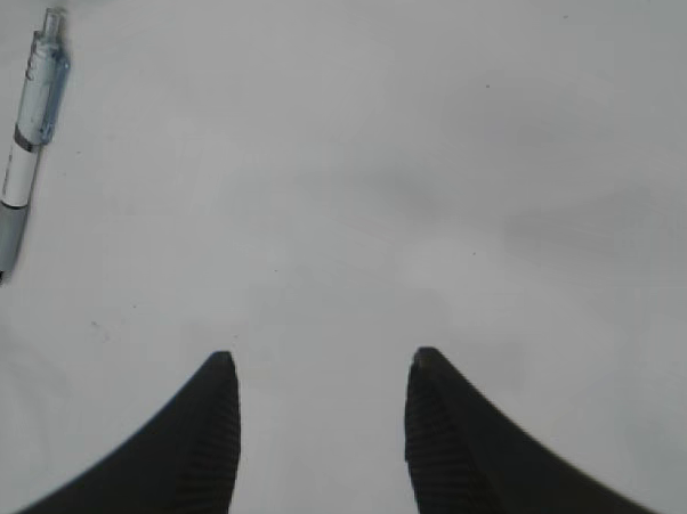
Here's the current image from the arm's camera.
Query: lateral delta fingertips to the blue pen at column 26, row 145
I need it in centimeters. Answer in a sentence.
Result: For the fingers to line up with the blue pen at column 26, row 145, the hand should shift 13.2 cm to the left.
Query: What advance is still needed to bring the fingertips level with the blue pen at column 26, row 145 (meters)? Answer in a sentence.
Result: Along the gripper's pointing direction, the blue pen at column 26, row 145 lies ahead of the fingertips by 0.161 m.
